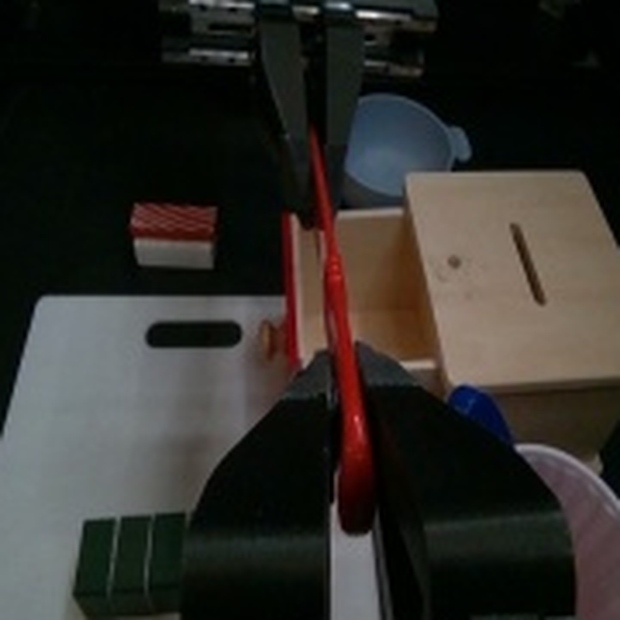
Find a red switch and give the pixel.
I can't spot any red switch.

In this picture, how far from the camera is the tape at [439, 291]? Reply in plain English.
This photo doesn't show any tape.

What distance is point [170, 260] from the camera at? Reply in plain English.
Point [170, 260] has a depth from the camera of 19.1 inches.

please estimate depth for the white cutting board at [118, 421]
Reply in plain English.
The camera depth at the white cutting board at [118, 421] is 16.1 inches.

